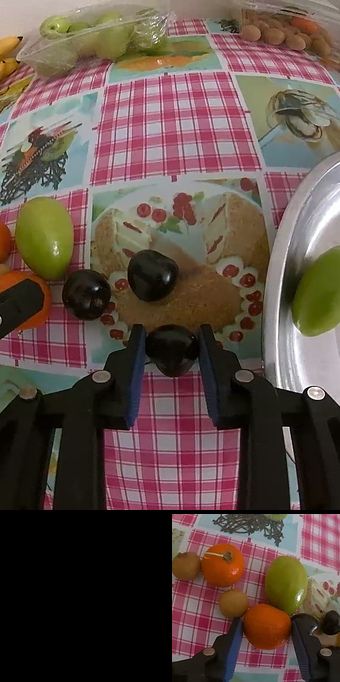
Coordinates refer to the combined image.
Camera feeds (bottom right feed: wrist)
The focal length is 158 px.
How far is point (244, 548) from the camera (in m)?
0.157
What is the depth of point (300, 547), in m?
0.181
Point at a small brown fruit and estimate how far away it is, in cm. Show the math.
Pixel: (234, 603)
Opposite edges: (219, 609), (247, 598)
Size in pixels = sqrt((247 - 219)^2 + (609 - 598)^2) = 30 px
True size ≈ 2.5 cm
Depth = focal length * true size / size in pixels = 158 * 2.5 / 30 = 13.2 cm
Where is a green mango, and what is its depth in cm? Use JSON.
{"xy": [285, 584], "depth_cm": 13.0}
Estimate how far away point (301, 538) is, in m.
0.185
